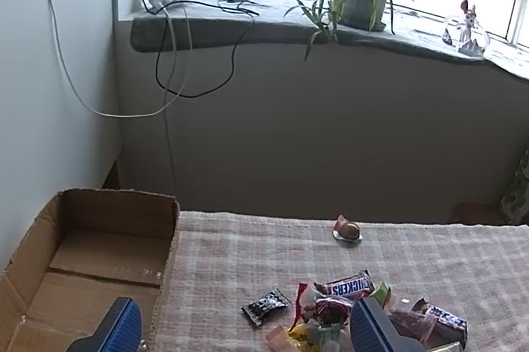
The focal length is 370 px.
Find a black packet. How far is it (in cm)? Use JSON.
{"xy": [265, 303], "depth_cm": 39.2}
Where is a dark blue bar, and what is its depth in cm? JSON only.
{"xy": [446, 318], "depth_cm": 36.9}
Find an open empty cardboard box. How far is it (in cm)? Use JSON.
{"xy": [85, 276], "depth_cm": 40.2}
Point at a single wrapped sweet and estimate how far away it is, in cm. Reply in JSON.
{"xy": [348, 231], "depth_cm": 48.7}
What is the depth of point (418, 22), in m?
1.086
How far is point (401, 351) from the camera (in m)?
0.085
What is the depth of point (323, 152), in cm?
87.5
